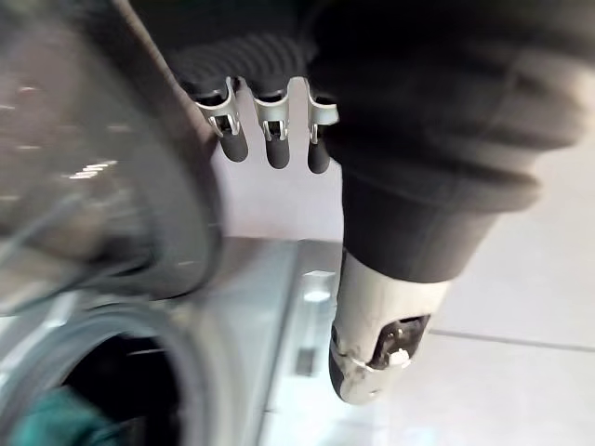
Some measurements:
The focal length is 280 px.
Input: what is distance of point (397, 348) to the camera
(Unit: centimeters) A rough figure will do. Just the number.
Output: 12
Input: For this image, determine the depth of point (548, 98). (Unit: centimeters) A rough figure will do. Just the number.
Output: 4
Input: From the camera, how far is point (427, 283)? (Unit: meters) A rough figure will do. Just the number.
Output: 0.07
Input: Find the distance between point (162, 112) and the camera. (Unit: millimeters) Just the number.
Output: 161
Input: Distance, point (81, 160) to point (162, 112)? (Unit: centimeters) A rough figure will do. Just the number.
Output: 6
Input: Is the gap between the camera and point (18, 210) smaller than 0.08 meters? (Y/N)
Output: N
